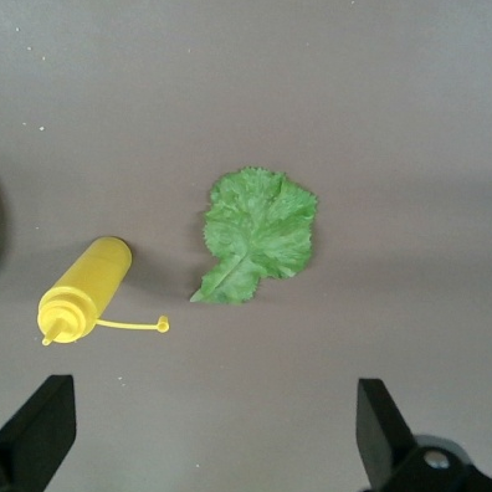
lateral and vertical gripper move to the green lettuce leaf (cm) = 2.0 to the right, then 1.6 up
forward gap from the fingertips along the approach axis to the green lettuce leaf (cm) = 33.5
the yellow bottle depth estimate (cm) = 37.7
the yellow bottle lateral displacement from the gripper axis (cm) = 12.8 to the left
